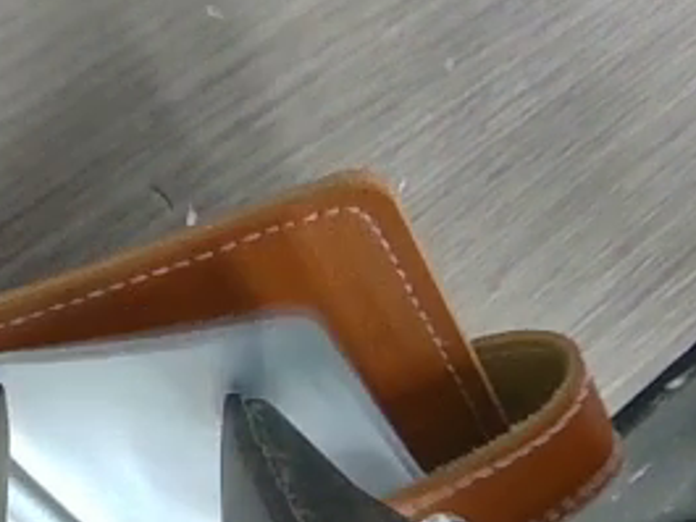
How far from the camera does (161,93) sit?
0.566 ft

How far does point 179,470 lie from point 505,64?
10.9cm

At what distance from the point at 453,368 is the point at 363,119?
0.065 metres

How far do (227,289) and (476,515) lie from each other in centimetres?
4.5

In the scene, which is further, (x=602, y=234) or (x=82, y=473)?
(x=602, y=234)

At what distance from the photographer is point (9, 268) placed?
0.537 feet

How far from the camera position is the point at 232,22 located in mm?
177

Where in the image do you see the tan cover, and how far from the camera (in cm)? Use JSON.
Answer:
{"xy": [326, 271], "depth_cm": 14.2}

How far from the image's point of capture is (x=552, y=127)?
0.808 ft

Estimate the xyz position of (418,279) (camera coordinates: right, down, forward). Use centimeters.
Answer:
(0.8, 0.2, 14.7)

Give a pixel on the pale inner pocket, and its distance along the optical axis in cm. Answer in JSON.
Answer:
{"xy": [148, 449], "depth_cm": 15.9}

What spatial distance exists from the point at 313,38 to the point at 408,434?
70mm

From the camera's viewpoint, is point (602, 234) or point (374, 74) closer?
point (374, 74)

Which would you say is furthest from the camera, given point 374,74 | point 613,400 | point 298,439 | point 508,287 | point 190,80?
point 613,400

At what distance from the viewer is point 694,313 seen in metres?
0.321

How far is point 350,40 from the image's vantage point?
7.75 inches

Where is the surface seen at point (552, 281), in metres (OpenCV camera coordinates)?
(0.044, 0.005, 0.267)

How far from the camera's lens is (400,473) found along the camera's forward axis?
0.157 metres

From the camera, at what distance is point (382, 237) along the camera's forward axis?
142 millimetres
